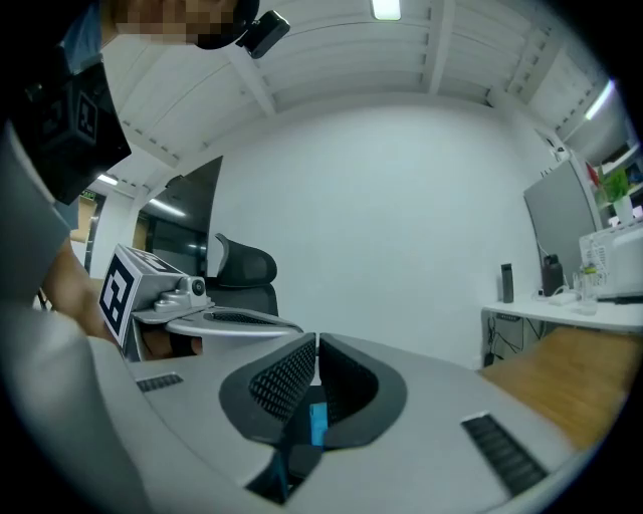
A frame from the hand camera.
i need the depth for the spot at (204,133)
I need it in cm. Round it. Number only.

131

i need the depth for the spot at (377,192)
I need it in cm. Round it. Number only.

82

i need the depth for the spot at (242,205)
I need it in cm. Round it. Number only.

104

i need the depth for the spot at (213,246)
I need it in cm. Round it. Number only.

104

i need the depth for the spot at (345,280)
I need it in cm. Round it. Number only.

78

i need the depth for the spot at (307,265)
I need it in cm. Round it. Number only.

84

Work out how far the spot at (345,280) is from the spot at (280,290). I need it in cm. Round it. Number only.

38

